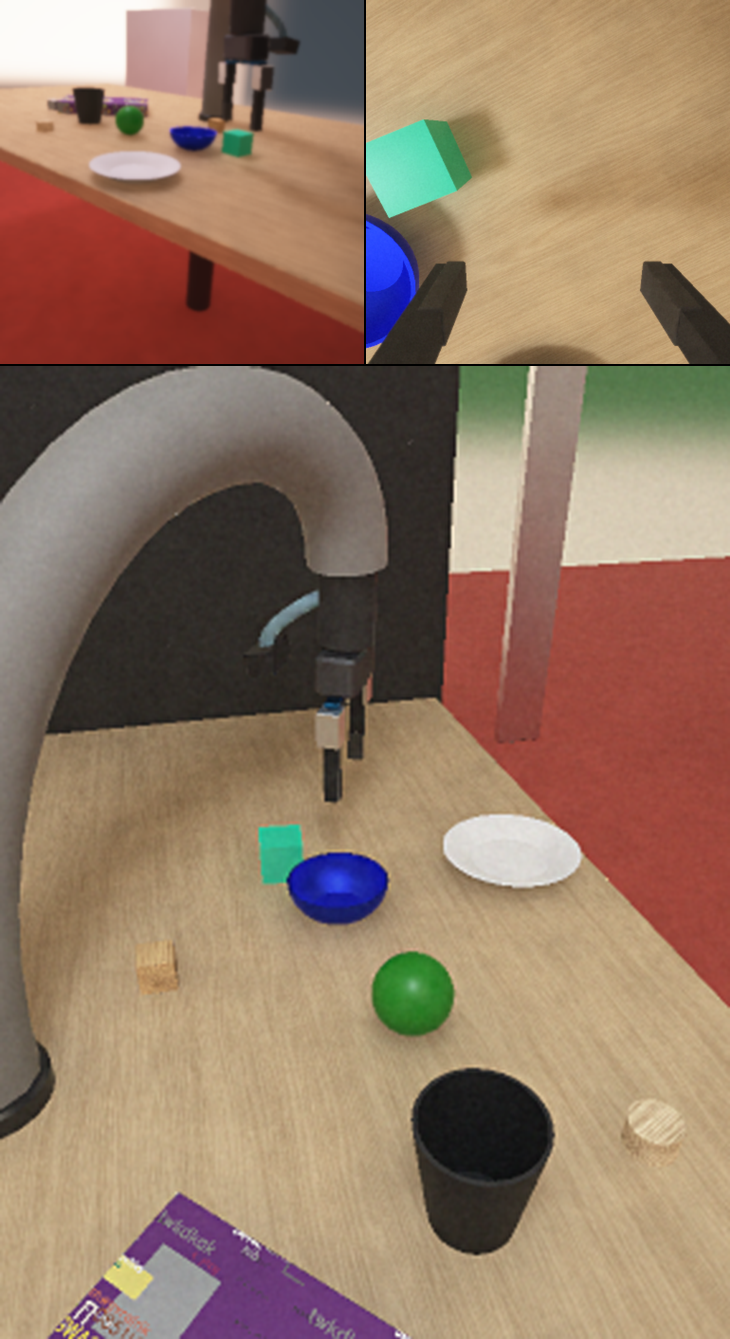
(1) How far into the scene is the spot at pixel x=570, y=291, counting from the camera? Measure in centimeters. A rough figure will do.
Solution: 22
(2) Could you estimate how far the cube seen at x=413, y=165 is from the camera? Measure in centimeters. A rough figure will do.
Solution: 15
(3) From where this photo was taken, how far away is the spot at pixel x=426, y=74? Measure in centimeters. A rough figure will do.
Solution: 18
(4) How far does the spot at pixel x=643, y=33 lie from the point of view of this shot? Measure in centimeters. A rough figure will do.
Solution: 19
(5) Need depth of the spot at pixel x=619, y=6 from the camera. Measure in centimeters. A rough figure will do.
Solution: 18
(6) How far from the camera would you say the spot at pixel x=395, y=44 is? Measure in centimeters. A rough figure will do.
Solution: 18
